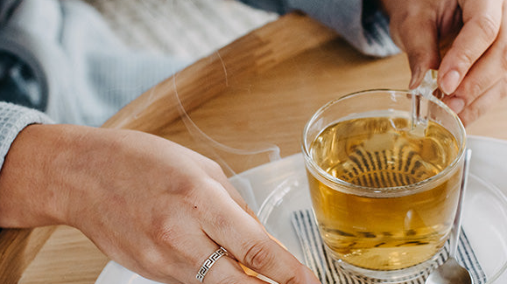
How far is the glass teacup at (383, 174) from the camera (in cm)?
72.0
